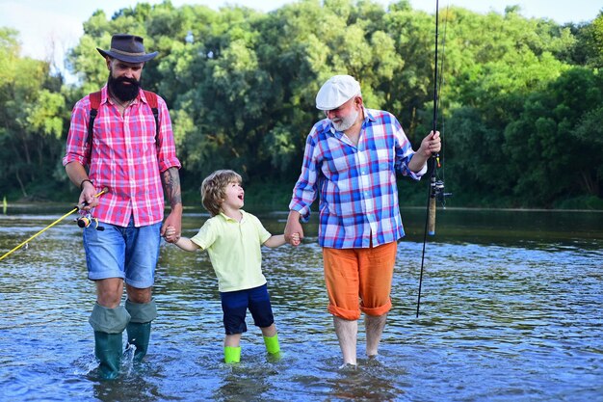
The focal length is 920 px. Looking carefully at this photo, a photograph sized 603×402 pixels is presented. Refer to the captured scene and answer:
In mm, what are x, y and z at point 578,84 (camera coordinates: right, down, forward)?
(12694, -5343, 42250)

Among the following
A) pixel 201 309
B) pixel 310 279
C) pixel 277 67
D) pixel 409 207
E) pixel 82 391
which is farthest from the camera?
pixel 277 67

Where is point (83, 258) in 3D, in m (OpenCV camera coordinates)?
(-3.69, 0.98, 15.61)

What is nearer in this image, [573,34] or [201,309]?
[201,309]

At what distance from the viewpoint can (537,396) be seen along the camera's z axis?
5.27 metres

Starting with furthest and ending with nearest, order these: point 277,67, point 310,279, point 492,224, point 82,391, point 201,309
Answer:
point 277,67 > point 492,224 > point 310,279 > point 201,309 > point 82,391

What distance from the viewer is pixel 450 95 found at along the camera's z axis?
166 ft

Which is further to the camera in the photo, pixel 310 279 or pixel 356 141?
pixel 310 279

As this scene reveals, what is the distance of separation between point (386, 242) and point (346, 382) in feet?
3.21

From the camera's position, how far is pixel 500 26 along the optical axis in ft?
188

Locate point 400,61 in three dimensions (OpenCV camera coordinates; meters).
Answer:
(5.59, -7.91, 52.19)

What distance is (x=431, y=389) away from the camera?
5.53m

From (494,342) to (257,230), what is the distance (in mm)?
2041

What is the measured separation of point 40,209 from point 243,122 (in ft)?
45.7

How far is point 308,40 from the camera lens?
52.3 meters

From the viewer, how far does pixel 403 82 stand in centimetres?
5306

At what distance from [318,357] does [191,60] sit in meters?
52.8

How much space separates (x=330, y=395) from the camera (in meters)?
5.46

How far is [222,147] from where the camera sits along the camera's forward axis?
58.6 metres

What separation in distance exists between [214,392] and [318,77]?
46043 mm

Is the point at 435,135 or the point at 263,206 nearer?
the point at 435,135

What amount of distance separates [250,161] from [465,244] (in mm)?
42774

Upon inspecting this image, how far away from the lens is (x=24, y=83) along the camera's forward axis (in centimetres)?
6919
